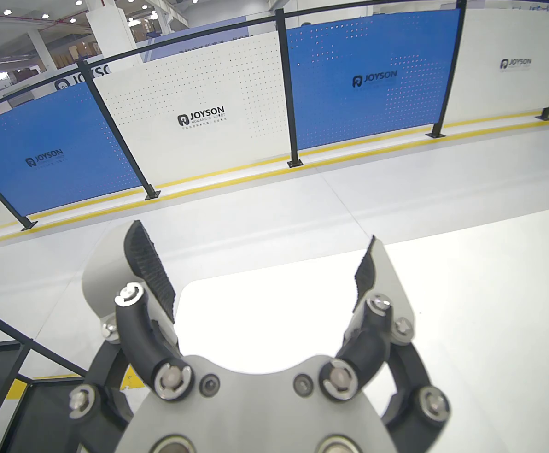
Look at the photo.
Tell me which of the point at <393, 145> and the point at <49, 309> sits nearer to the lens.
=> point at <49, 309>
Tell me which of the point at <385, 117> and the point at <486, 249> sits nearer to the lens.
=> point at <486, 249>
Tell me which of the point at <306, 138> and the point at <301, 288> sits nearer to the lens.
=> point at <301, 288>
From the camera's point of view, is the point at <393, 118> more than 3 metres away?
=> No
